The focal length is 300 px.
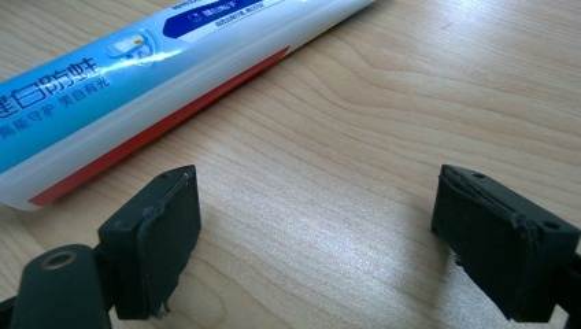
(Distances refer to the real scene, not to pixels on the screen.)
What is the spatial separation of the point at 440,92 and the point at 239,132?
90 mm

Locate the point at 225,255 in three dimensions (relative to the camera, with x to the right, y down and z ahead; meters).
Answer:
(-0.022, 0.031, 0.100)

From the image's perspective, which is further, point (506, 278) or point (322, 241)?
point (322, 241)

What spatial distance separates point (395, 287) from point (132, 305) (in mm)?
75

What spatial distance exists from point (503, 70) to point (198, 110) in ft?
0.457

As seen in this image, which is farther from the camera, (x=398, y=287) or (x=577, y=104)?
(x=577, y=104)

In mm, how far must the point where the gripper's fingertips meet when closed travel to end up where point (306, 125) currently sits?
26

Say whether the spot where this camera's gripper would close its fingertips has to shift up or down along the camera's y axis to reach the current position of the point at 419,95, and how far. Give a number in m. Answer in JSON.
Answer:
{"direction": "up", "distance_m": 0.037}

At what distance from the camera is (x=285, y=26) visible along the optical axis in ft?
0.407

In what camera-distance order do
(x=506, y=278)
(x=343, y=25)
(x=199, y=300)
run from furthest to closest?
1. (x=343, y=25)
2. (x=199, y=300)
3. (x=506, y=278)

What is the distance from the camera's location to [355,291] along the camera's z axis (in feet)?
0.308

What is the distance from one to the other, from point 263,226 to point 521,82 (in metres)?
0.132

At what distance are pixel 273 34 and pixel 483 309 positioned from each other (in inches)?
4.79

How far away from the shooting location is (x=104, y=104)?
0.094 meters

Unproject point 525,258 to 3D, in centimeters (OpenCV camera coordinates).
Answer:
(4.5, 1.8, 5.7)

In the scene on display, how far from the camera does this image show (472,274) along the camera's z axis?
2.88 inches

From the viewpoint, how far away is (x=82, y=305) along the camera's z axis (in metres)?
0.045

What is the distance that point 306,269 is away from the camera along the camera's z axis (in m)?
0.097

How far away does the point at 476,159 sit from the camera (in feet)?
0.379

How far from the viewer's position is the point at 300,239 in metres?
0.102

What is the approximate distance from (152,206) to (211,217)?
0.042 metres

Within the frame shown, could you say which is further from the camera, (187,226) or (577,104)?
(577,104)

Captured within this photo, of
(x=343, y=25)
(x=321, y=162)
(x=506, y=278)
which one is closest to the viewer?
(x=506, y=278)

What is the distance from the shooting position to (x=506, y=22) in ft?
0.503

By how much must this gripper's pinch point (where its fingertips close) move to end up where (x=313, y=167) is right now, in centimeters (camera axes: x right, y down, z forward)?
(0.0, -0.5, 0.2)

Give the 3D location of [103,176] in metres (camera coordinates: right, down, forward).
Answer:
(-0.072, 0.005, 0.114)

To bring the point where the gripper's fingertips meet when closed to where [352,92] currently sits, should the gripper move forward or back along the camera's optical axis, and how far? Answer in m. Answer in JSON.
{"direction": "forward", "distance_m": 0.020}
